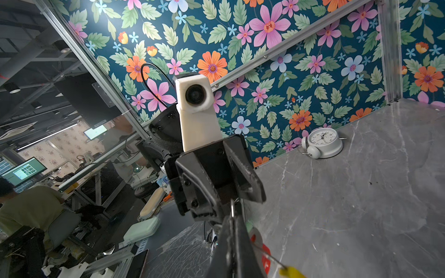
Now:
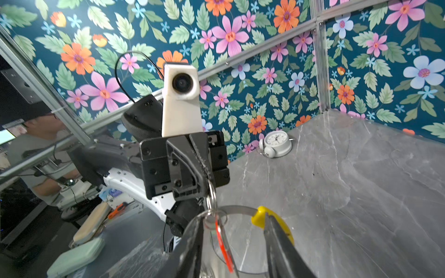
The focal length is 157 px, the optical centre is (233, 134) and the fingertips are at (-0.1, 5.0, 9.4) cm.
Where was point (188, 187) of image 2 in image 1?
[206, 207]
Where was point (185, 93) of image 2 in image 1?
[200, 104]
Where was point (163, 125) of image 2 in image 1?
[183, 138]
